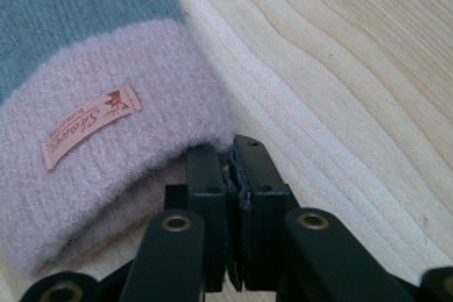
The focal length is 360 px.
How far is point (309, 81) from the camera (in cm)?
15.1
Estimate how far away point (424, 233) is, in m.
0.134
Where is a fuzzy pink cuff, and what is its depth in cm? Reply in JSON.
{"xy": [92, 158], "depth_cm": 11.1}
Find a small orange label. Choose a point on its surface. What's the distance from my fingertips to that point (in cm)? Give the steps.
Where the fingertips would meet: at (219, 160), depth ≈ 11.2 cm
Small orange label: at (92, 125), depth ≈ 11.5 cm
Forward = object depth - fingertip depth = 11.5 - 11.2 = 0.3 cm
Right of the fingertips ≈ -4.1 cm
Down from the fingertips ≈ -1.1 cm
Distance = √(forward² + right² + down²) = √(0.3² + (-4.1)² + (-1.1)²) = 4.3 cm
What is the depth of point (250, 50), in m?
0.154
